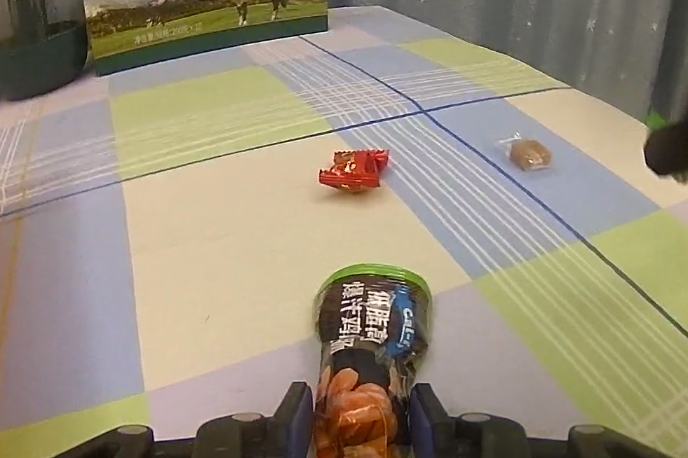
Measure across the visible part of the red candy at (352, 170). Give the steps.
Actual size ≈ 3.4 cm
Edge pixels: (320, 170), (382, 170)
Apparent size = 382 - 320 = 62 px
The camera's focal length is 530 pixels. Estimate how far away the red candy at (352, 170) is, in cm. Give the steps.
Depth = focal length * actual size / apparent size = 530 * 3.4 / 62 = 29.1 cm
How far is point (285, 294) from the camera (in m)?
0.23
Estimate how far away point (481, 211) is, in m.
0.28
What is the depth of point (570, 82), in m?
1.08
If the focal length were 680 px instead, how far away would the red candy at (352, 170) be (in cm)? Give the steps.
Depth = focal length * actual size / apparent size = 680 * 3.4 / 62 = 37.3 cm
